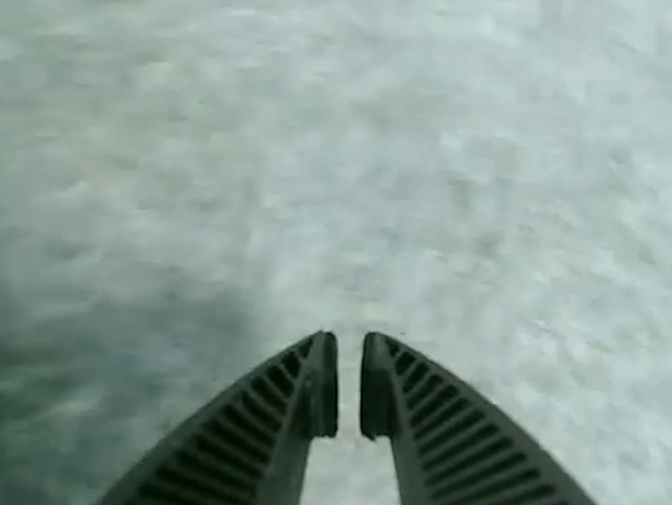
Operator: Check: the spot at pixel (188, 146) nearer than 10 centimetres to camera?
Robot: No.
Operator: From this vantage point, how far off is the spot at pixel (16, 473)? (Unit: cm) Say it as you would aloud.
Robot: Thirteen centimetres.
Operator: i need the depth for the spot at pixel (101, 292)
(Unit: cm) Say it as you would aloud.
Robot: Fifteen centimetres.
